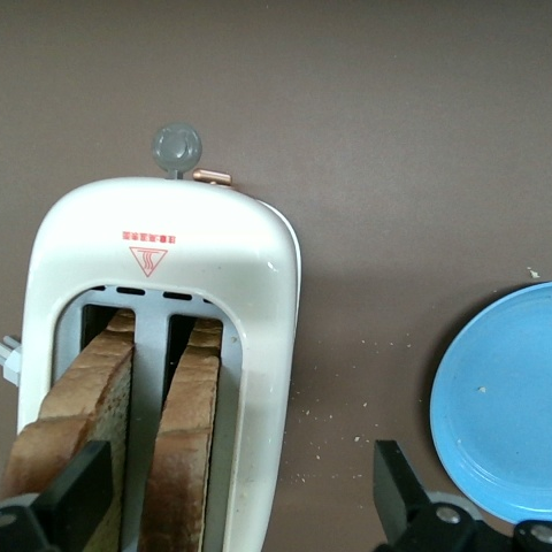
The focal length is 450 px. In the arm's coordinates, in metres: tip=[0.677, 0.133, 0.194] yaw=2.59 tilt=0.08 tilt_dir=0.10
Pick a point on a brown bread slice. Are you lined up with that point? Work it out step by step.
Brown bread slice: at (85, 408)
Where the gripper would land: (255, 403)
Gap right in the image ~ -0.058 m
Gap up in the image ~ 0.017 m
Image right, in the arm's axes = (cos(yaw), sin(yaw)) = (cos(2.59), sin(2.59)) = (-0.852, 0.524)
Image up, in the arm's axes = (-sin(yaw), cos(yaw)) = (-0.524, -0.852)
Move = gap right * image right + gap up * image up = -0.058 * (-0.852, 0.524) + 0.017 * (-0.524, -0.852) = (0.041, -0.045) m
New position = tip + move = (0.677, 0.133) + (0.041, -0.045) = (0.718, 0.088) m
Distance to move = sqrt(0.041**2 + (-0.045)**2) = 0.061 m
Lined up (within 0.02 m)? 0.061 >= 0.02, so no
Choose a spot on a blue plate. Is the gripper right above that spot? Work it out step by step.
Blue plate: at (535, 390)
Where the gripper would land: (255, 403)
Gap right in the image ~ 0.208 m
Gap up in the image ~ -0.056 m (measured parallel to the ground, though from here the point appears above the landing spot)
Image right, in the arm's axes = (cos(yaw), sin(yaw)) = (cos(2.59), sin(2.59)) = (-0.852, 0.524)
Image up, in the arm's axes = (-sin(yaw), cos(yaw)) = (-0.524, -0.852)
Move = gap right * image right + gap up * image up = 0.208 * (-0.852, 0.524) + (-0.056) * (-0.524, -0.852) = (-0.148, 0.157) m
New position = tip + move = (0.677, 0.133) + (-0.148, 0.157) = (0.529, 0.290) m
Distance to move = sqrt((-0.148)**2 + 0.157**2) = 0.216 m
Lined up (within 0.02 m)? 0.216 >= 0.02, so no
